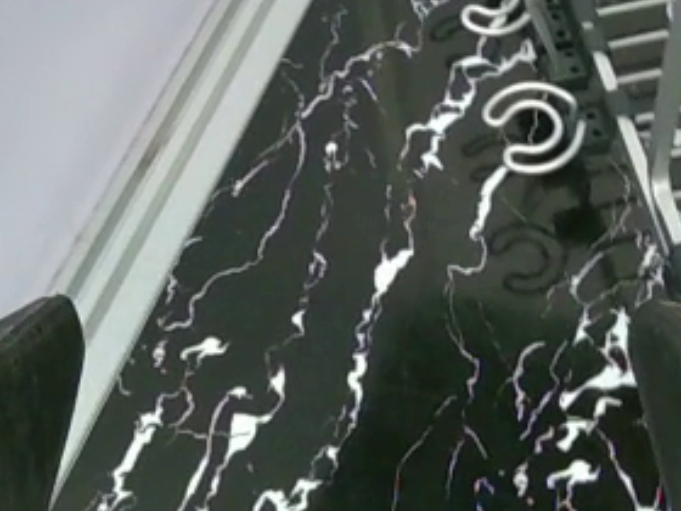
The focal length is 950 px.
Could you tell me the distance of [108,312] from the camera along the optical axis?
520 mm

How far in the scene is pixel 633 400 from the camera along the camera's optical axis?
443 millimetres

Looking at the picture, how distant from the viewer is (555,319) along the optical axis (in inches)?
18.37

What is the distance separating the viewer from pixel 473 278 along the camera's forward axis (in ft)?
1.587

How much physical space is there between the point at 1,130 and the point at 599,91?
30.3 centimetres

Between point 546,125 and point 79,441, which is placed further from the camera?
point 546,125

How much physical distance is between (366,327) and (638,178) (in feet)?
0.502

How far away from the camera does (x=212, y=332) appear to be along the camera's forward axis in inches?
19.40

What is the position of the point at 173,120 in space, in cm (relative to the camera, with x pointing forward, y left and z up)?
(58.3, 10.2, 8.3)

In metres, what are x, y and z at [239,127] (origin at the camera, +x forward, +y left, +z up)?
(0.556, 0.059, 0.075)

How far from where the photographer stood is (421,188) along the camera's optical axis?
0.513 m

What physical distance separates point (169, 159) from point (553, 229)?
23.3cm

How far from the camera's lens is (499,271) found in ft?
1.584

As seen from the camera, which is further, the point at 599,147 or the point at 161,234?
the point at 161,234

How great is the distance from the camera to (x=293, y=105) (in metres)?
0.552

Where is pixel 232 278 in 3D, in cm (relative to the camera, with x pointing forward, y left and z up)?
(50.6, 5.7, -1.2)

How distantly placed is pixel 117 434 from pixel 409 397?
0.475 feet

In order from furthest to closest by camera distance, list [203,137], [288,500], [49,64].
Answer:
[203,137]
[49,64]
[288,500]

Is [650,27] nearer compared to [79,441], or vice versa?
[79,441]

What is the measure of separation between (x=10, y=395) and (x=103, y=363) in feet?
1.271

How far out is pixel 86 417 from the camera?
0.482 metres

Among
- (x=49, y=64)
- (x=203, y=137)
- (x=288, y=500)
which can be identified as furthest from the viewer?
(x=203, y=137)

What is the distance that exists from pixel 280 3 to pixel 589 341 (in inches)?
11.56
